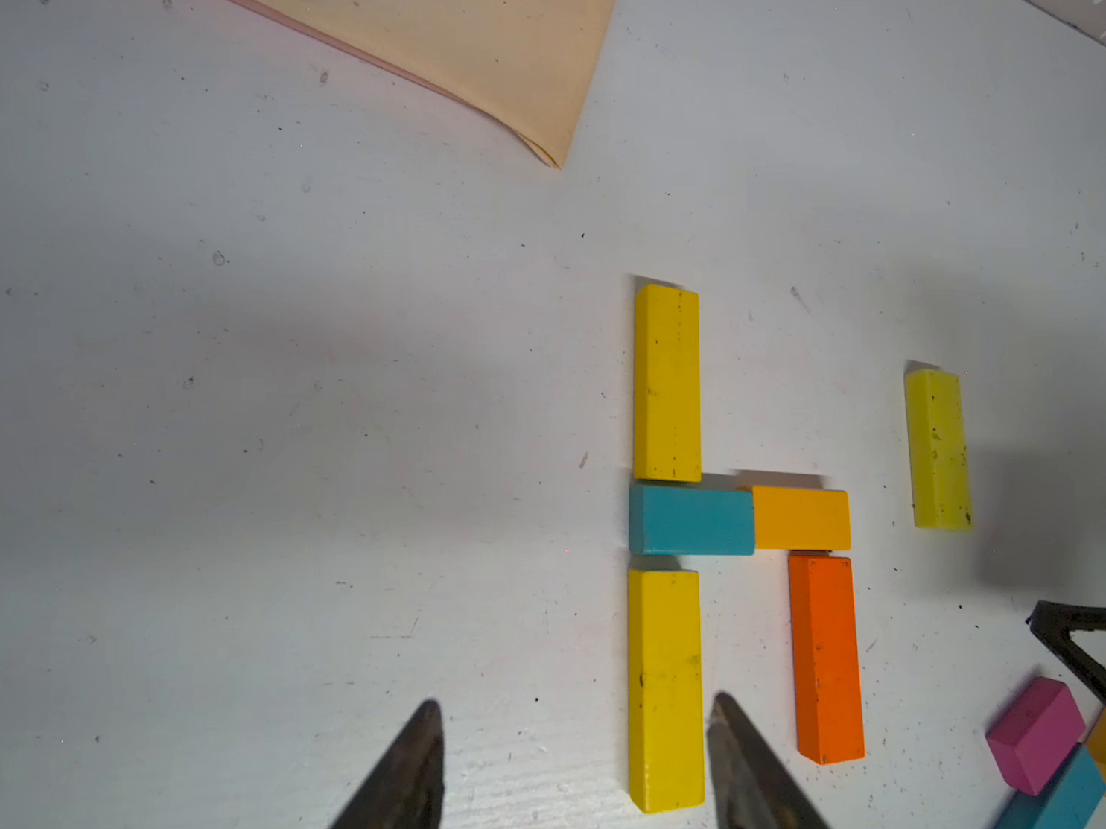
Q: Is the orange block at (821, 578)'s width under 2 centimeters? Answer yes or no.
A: No
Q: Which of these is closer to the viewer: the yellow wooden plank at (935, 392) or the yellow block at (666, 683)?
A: The yellow block
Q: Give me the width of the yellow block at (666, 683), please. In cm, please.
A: 3.2 centimeters
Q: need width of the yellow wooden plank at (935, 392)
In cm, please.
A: 3.3 centimeters
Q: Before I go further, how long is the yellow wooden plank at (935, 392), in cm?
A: 8.9 centimeters
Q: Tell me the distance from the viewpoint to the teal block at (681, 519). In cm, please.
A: 23.0 centimeters
